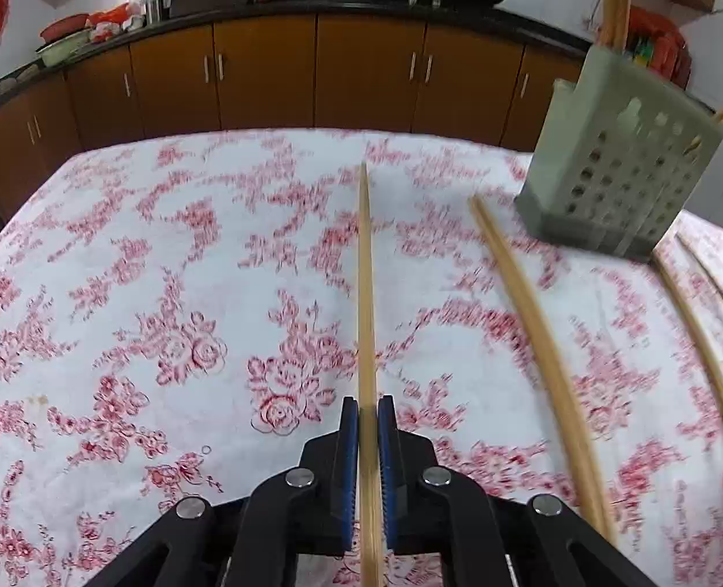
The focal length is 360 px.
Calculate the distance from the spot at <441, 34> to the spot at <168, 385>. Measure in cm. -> 133.6
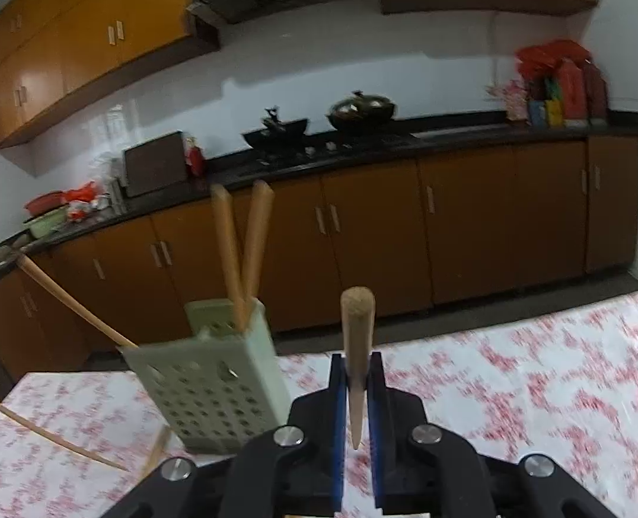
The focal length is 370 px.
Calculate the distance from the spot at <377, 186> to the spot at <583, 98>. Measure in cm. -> 115.6
